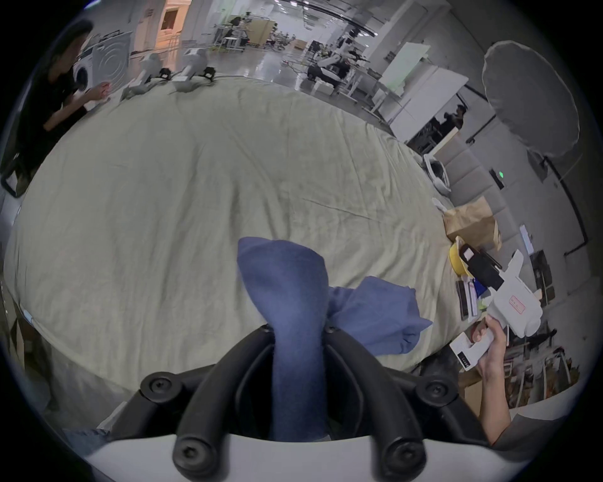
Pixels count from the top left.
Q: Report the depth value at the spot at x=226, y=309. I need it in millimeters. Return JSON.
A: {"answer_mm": 204}
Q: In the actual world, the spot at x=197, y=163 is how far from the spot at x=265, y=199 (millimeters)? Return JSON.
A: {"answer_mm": 150}
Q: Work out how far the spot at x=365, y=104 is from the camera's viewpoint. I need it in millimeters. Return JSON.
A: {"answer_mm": 3241}
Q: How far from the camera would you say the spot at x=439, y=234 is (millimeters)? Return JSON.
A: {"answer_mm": 559}
